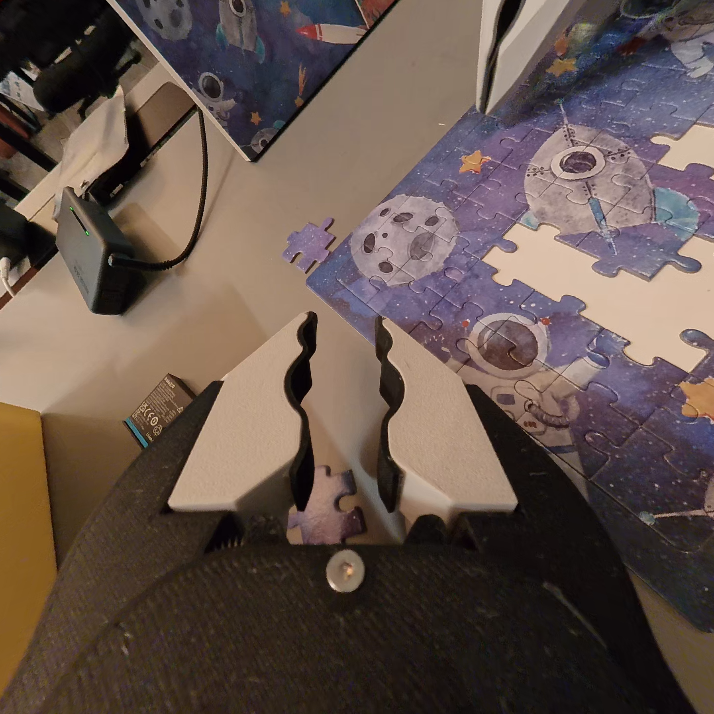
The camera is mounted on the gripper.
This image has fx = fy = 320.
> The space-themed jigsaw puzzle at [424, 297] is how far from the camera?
It's 16.8 centimetres away.
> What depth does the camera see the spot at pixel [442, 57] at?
The camera is 22.4 centimetres from the spot at pixel [442, 57].
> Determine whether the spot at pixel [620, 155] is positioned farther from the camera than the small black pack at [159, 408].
No
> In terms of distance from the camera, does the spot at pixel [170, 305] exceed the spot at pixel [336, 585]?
Yes
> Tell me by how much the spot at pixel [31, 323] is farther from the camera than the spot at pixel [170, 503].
The spot at pixel [31, 323] sits 23.2 centimetres further back.
